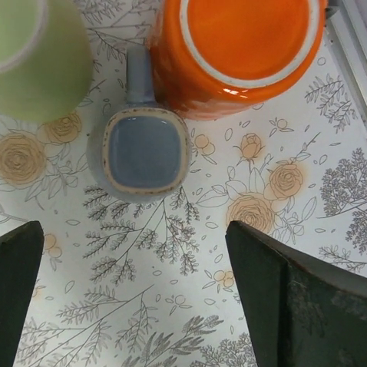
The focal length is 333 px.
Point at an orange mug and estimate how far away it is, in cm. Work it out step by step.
Pixel: (244, 38)
Edge pixels: (152, 59), (313, 59)
Apparent size = 313 - 152 = 161 px
True size ≈ 8.5 cm
Depth = focal length × true size / apparent size = 333 × 8.5 / 161 = 17.6 cm
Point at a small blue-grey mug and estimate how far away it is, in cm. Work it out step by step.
Pixel: (145, 153)
Edge pixels: (112, 114), (189, 147)
Apparent size = √((189 - 112)² + (147 - 114)²) = 84 px
True size ≈ 4.0 cm
Depth = focal length × true size / apparent size = 333 × 4.0 / 84 = 15.9 cm
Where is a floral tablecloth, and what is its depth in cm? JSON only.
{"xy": [153, 322], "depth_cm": 26.5}
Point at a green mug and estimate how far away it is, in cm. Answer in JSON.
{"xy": [3, 46], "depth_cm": 13.9}
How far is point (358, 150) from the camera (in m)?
0.260
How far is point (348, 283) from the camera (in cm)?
7.8
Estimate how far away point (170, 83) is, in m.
0.194
